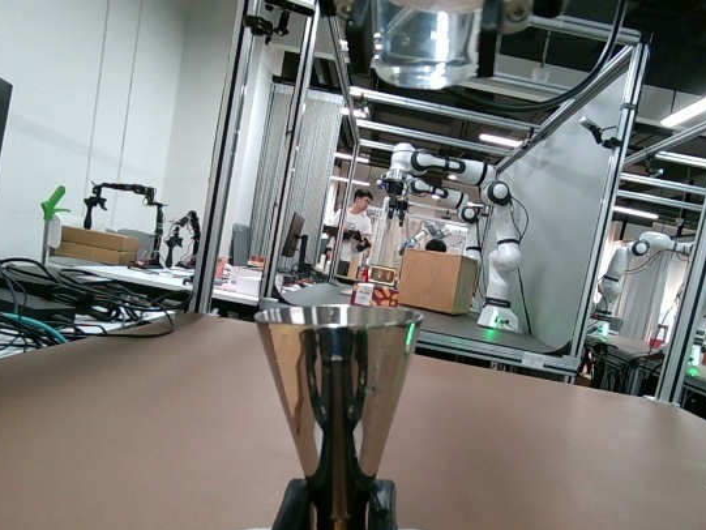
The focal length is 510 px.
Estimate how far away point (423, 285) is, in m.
2.909
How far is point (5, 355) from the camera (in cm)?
66.7
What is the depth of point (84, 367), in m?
0.655
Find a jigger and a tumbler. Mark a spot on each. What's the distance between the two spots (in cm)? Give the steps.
Jigger: at (339, 392), depth ≈ 12.3 cm
Tumbler: at (428, 41), depth ≈ 28.8 cm
Difference in the image plane ≈ 18.1 cm
Depth difference = 28.8 - 12.3 = 16.5 cm
Distance = √(difference in the image plane² + depth difference²) = √(18.1² + 16.5²) = 24.5 cm
